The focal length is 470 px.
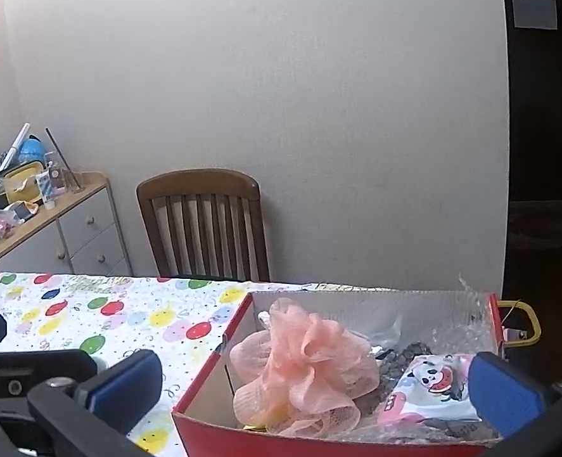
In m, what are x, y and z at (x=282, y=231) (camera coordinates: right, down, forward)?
(0.006, 0.010, 1.504)

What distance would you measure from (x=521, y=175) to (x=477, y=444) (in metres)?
2.85

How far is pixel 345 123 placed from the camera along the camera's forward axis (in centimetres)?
133.1

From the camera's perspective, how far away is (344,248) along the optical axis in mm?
1480

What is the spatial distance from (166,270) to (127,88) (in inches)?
24.73

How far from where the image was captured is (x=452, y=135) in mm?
1270

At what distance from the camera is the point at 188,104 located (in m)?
1.41

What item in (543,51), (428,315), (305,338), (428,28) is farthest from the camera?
(543,51)

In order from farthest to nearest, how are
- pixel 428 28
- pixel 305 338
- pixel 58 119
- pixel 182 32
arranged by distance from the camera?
pixel 58 119 > pixel 182 32 > pixel 428 28 > pixel 305 338

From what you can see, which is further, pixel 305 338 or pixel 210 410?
pixel 210 410

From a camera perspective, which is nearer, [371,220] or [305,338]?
[305,338]

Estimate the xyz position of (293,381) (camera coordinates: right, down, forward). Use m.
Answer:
(0.009, 0.120, 0.357)

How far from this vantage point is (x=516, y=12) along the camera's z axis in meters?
2.38

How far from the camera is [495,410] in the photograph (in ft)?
0.35

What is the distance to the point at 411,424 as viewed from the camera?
313mm

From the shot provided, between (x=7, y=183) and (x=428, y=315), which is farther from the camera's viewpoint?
(x=7, y=183)

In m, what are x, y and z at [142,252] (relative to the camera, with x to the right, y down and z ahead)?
(-0.499, 0.084, 1.653)

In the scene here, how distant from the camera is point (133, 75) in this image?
140.6 centimetres

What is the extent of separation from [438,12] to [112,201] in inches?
47.54

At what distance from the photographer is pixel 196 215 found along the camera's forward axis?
5.006ft

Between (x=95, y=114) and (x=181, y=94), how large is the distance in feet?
1.09

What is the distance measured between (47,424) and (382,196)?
53.75 inches

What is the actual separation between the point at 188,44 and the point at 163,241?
0.66 meters
